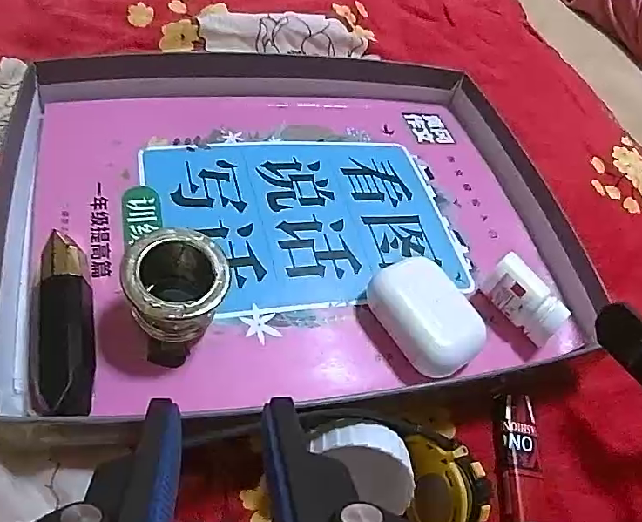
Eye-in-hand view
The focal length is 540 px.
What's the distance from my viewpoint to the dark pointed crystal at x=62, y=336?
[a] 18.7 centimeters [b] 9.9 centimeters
a
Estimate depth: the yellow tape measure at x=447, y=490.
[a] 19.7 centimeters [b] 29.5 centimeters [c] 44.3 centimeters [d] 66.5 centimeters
a
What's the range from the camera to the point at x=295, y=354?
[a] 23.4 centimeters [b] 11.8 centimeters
a
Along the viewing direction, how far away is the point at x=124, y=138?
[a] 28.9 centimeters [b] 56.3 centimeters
a
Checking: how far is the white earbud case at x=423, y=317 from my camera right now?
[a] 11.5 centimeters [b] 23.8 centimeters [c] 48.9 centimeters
b
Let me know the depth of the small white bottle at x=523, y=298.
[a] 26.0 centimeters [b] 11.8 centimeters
a
